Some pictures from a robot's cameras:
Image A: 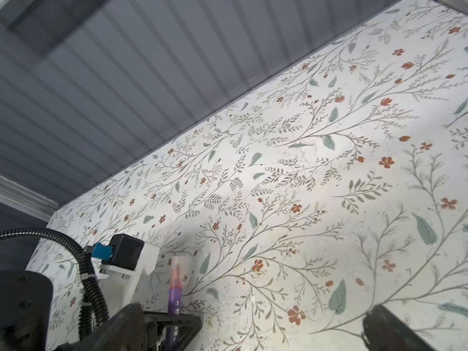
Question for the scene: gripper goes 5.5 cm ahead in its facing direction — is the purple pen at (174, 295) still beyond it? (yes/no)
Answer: Yes
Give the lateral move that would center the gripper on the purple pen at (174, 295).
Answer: 9.6 cm to the left
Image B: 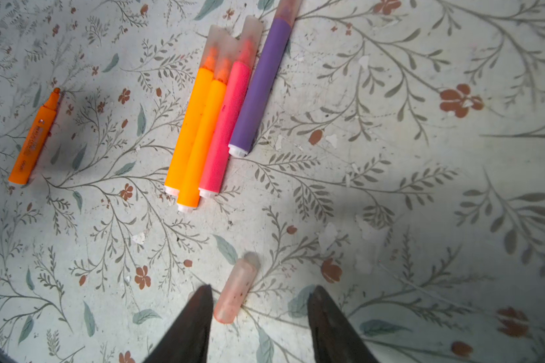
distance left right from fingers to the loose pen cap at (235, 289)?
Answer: 1.5 cm to the left
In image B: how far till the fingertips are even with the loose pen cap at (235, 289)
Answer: 3.5 cm
